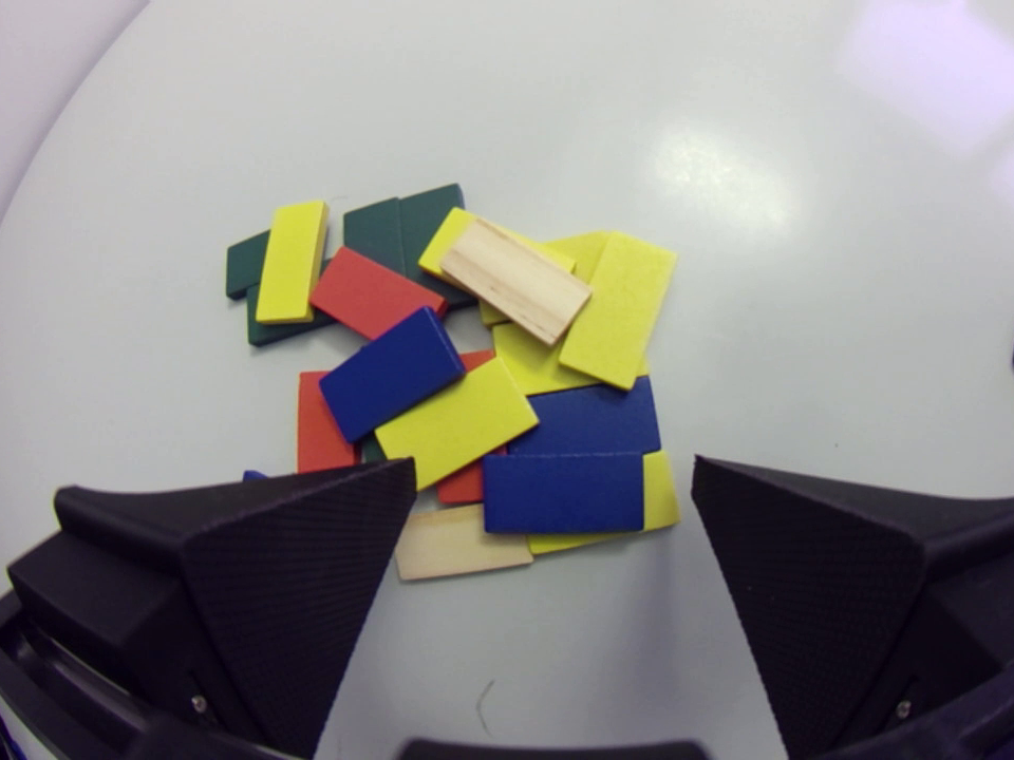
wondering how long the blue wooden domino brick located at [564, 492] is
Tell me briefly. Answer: Best guess, 1.6 inches.
